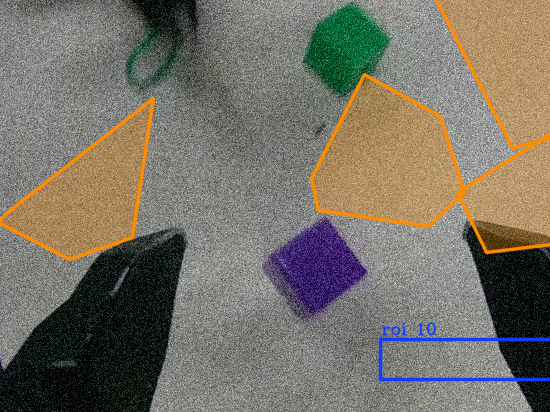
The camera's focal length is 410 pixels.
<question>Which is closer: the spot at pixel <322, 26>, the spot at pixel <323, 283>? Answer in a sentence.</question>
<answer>The spot at pixel <323, 283> is closer to the camera.</answer>
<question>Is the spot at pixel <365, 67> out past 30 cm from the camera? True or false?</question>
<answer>False</answer>
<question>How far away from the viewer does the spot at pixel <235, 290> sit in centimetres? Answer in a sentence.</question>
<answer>The spot at pixel <235, 290> sits about 17.6 cm away.</answer>
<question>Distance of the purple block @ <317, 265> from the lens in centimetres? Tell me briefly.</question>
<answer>15.8 cm.</answer>
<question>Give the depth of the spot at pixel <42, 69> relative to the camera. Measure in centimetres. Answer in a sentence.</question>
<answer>It's about 20.3 cm away.</answer>
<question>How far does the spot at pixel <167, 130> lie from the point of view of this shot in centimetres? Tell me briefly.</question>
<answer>Roughly 19.9 cm from the viewpoint.</answer>
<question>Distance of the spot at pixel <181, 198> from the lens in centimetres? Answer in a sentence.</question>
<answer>I'd estimate 18.9 cm.</answer>
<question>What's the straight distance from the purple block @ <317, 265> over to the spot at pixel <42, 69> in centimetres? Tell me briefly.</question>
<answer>Close to 16.4 cm.</answer>
